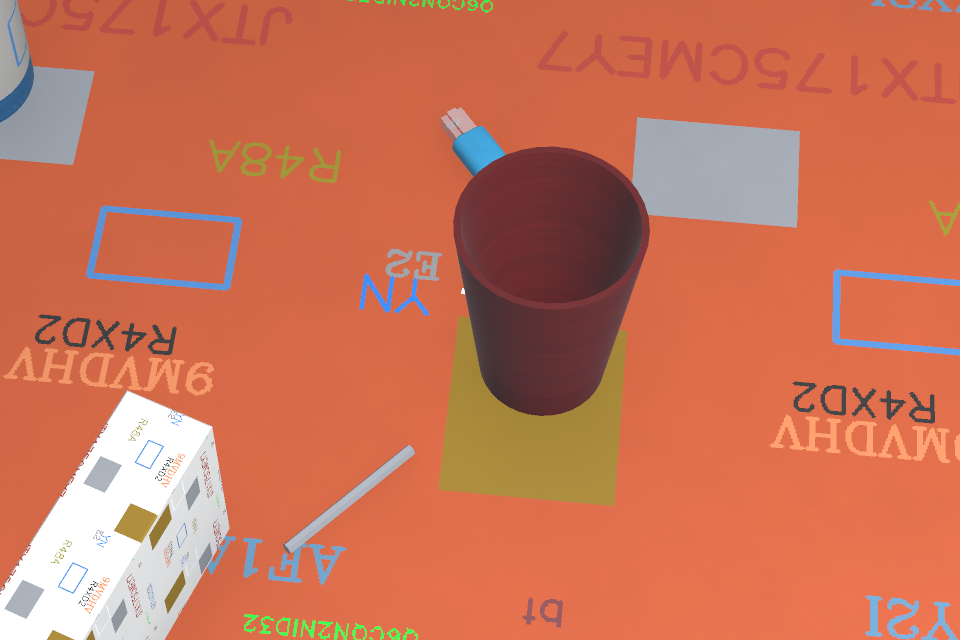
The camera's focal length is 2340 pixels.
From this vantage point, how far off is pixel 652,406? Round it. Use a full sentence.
In this image, the depth of pixel 652,406 is roughly 103 centimeters.
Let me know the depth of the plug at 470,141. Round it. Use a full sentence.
From where the picture was taken, the plug at 470,141 is about 109 centimeters away.
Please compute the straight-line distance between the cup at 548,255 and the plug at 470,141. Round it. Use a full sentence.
The estimated distance from the plug at 470,141 to the cup at 548,255 is 9 centimeters.
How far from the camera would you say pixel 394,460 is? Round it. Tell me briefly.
The range from the camera to pixel 394,460 is 101 centimeters.
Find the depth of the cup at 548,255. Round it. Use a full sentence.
Seen from the camera, the cup at 548,255 lies at a depth of 102 centimeters.
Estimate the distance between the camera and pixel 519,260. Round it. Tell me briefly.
Pixel 519,260 appears at a camera distance of 102 centimeters.
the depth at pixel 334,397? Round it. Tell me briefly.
By my estimate, pixel 334,397 is 103 centimeters from the camera.
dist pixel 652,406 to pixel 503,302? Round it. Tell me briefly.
distance from pixel 652,406 to pixel 503,302 is roughly 12 centimeters
